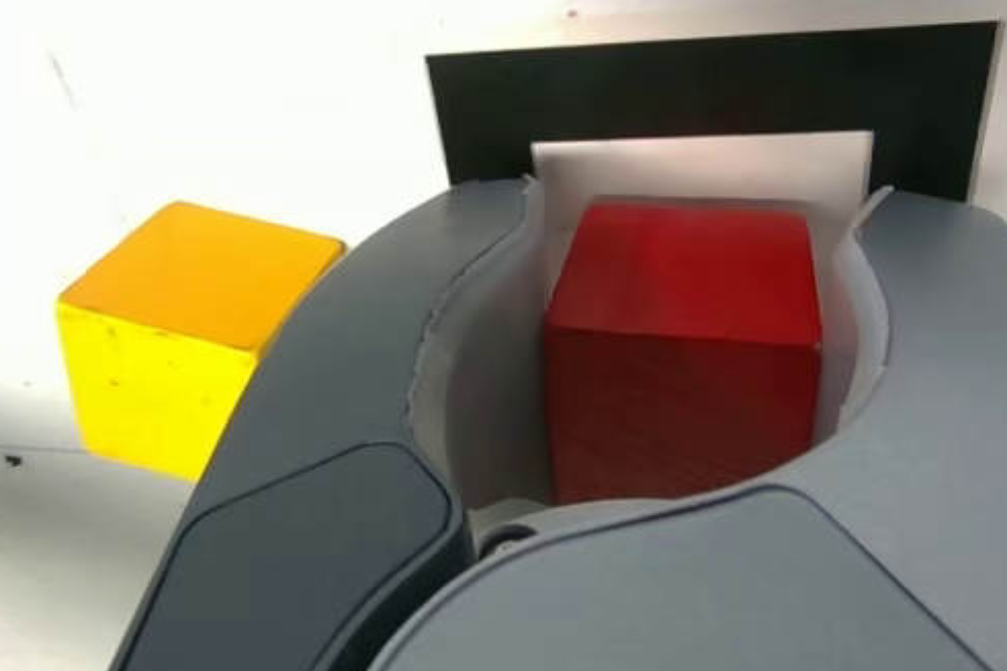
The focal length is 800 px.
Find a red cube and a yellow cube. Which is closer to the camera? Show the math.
Red cube: pixel (682, 326), depth ≈ 11.6 cm
Yellow cube: pixel (168, 322), depth ≈ 14.7 cm
Compare the depths: 11.6 < 14.7
Closer: red cube
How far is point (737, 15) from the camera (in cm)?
13.4
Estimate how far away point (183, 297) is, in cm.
15.2
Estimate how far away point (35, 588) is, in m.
0.279
